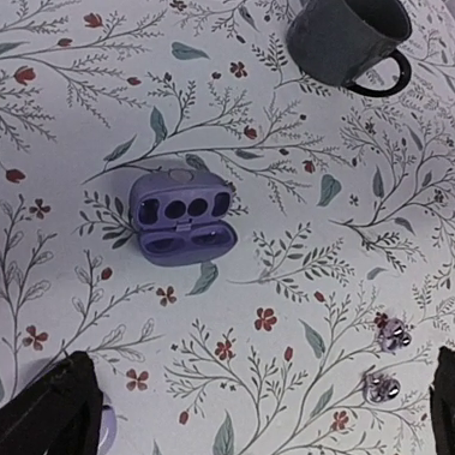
Query: How deep is the mug seen at (352, 24) relative to the fingertips, in the gripper's pointing direction in mm? Leave out the unit.
Result: 268
Query: Relative to the gripper, how far over to the left or right is the mug seen at (352, 24) in mm?
Result: right: 69
